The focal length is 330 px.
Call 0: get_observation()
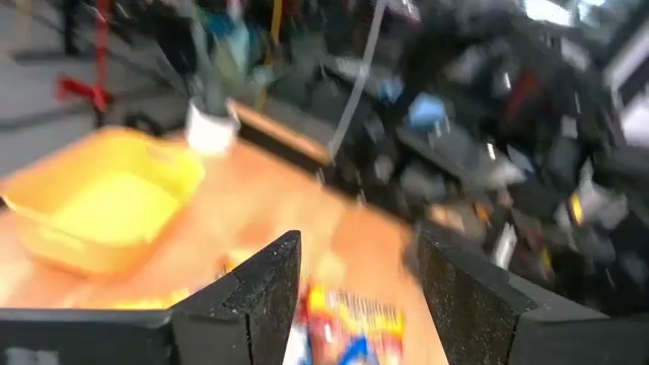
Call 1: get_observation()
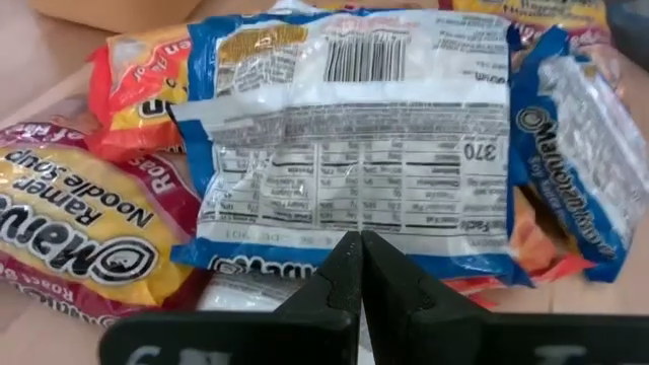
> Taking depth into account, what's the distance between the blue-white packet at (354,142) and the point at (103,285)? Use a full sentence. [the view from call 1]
The distance from the blue-white packet at (354,142) to the point at (103,285) is 10.6 centimetres.
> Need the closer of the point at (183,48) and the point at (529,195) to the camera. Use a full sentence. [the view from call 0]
From the camera's viewpoint, the closer of the point at (183,48) and the point at (529,195) is the point at (529,195).
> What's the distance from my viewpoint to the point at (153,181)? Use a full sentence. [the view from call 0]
From where the picture was taken, the point at (153,181) is about 51.3 centimetres away.
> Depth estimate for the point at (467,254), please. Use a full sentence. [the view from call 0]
The camera sees the point at (467,254) at a depth of 8.5 centimetres.
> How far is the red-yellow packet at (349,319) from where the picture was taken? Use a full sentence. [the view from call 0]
The camera is separated from the red-yellow packet at (349,319) by 38.2 centimetres.
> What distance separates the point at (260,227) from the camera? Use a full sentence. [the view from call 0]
In camera coordinates, the point at (260,227) has a depth of 56.0 centimetres.
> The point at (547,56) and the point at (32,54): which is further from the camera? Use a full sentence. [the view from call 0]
Measured from the camera, the farther of the point at (547,56) and the point at (32,54) is the point at (32,54).
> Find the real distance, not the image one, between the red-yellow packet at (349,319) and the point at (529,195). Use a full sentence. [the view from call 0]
A straight line from the red-yellow packet at (349,319) to the point at (529,195) would be 28.1 centimetres long.
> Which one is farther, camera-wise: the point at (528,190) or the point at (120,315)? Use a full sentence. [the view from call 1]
Checking the point at (528,190) against the point at (120,315), the farther from the camera turns out to be the point at (528,190).
